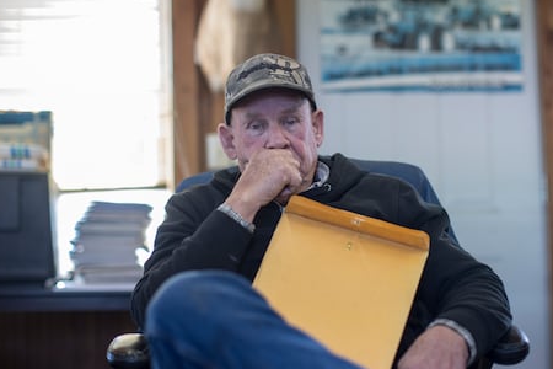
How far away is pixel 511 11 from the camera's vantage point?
283 centimetres

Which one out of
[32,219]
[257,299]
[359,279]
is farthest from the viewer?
[32,219]

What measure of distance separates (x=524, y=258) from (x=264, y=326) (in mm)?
2148

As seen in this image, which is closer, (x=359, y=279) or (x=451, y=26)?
(x=359, y=279)

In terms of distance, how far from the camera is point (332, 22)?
2.79 meters

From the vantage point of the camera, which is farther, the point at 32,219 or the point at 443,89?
the point at 443,89

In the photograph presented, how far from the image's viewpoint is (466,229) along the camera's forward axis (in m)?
2.80

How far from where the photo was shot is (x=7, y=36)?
2793 mm

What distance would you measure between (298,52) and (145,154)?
28.3 inches

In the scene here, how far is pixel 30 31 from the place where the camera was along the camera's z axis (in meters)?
2.80

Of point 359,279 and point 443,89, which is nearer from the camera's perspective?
point 359,279

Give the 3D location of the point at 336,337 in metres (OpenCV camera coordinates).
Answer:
(0.10, 0.25, 1.17)

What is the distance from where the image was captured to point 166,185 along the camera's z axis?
2.78 m

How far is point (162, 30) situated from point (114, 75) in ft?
0.85

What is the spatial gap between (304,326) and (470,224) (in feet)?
5.85

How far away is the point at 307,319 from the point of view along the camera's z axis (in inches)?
46.6

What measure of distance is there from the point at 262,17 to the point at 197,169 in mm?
628

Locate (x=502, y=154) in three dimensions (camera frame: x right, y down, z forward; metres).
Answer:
(0.91, -0.12, 2.83)

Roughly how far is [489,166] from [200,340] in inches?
84.6

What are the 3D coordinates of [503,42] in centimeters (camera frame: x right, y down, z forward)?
(91, -57, 282)

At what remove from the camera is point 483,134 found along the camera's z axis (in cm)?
283

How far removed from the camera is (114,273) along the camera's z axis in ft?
6.50

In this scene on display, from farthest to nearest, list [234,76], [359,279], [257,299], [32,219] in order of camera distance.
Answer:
[32,219], [234,76], [359,279], [257,299]
